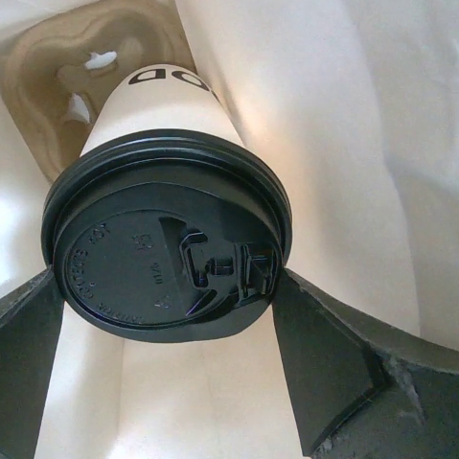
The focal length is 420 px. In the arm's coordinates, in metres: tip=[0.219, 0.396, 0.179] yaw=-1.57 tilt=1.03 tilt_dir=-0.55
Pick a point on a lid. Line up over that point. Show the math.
Lid: at (167, 221)
Spot straight below the gripper: (167, 277)
Error right in the image ≈ -0.015 m
Error up in the image ≈ 0.021 m
Image right, in the arm's axes = (cos(yaw), sin(yaw)) = (cos(-1.57), sin(-1.57)) = (0.001, -1.000)
Image up, in the arm's axes = (-sin(yaw), cos(yaw)) = (1.000, 0.001)
Move = error right × image right + error up × image up = -0.015 × (0.001, -1.000) + 0.021 × (1.000, 0.001) = (0.021, 0.015) m
New position = tip + move = (0.219, 0.396) + (0.021, 0.015) = (0.240, 0.411) m
Length of the move = √(0.021² + 0.015²) = 0.026 m
Lined up already (within 0.02 m)? 0.026 ≥ 0.02, so no
